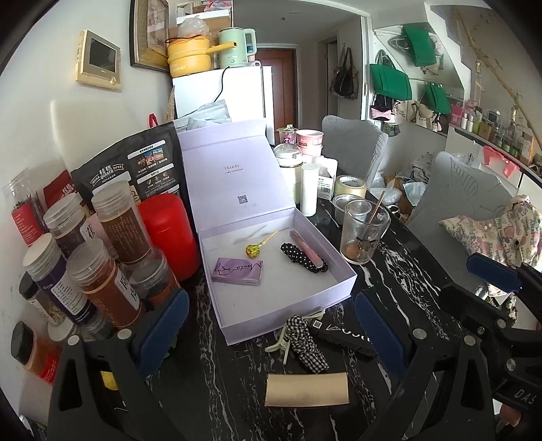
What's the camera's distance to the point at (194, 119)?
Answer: 22 in
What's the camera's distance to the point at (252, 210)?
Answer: 17 in
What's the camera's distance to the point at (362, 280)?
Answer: 14 in
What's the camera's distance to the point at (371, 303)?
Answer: 4 in
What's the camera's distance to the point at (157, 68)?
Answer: 26 in
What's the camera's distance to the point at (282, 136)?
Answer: 34 in
